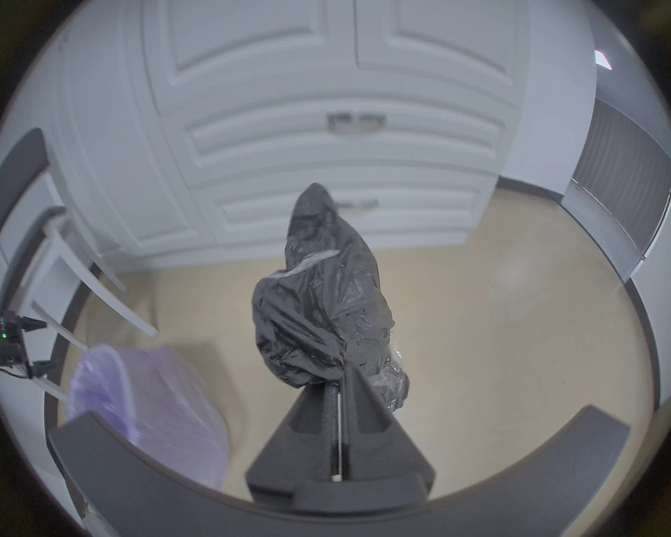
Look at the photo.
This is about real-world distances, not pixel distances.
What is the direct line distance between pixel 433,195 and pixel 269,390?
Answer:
57.7 cm
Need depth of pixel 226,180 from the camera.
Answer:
34.0 cm
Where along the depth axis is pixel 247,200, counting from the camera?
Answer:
38.5 cm
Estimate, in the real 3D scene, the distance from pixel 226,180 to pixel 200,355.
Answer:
41.5 cm
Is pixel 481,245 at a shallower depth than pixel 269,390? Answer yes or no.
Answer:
no
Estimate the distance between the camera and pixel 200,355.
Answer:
35.3 cm
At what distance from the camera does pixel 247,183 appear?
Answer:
35.2 cm
